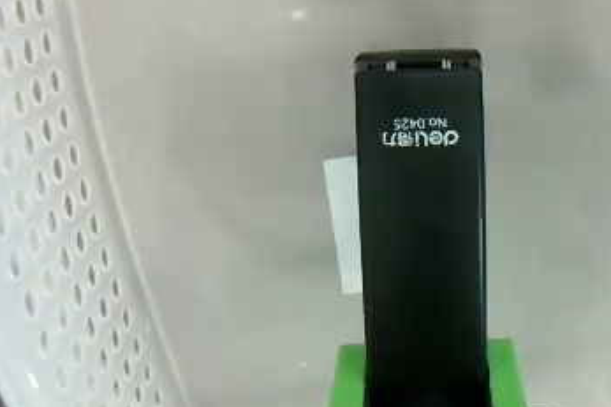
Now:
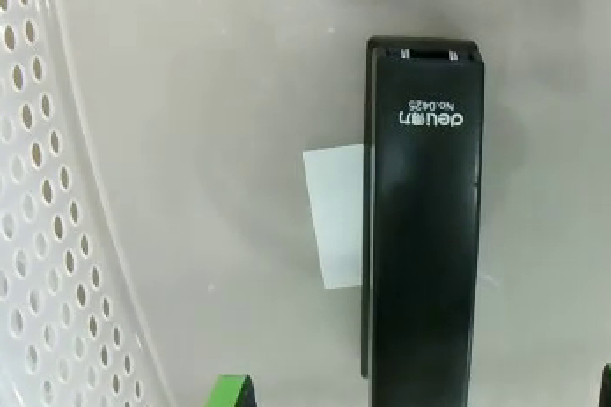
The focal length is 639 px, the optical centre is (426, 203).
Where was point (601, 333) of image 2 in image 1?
[609, 329]
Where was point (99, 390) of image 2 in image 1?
[123, 401]
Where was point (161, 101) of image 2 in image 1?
[181, 112]
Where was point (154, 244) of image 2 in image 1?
[174, 253]
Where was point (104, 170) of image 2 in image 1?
[123, 181]
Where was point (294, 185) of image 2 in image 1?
[316, 194]
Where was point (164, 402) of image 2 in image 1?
out of view
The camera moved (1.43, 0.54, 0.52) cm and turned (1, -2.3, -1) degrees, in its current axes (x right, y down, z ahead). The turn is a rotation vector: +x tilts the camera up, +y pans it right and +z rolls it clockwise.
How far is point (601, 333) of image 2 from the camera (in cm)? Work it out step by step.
Match in image 1: (609, 329)
Lens distortion: too large to triangulate
Depth ≈ 22.9 cm
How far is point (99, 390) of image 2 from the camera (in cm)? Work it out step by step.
Match in image 1: (123, 401)
Lens distortion: too large to triangulate
Depth ≈ 18.7 cm
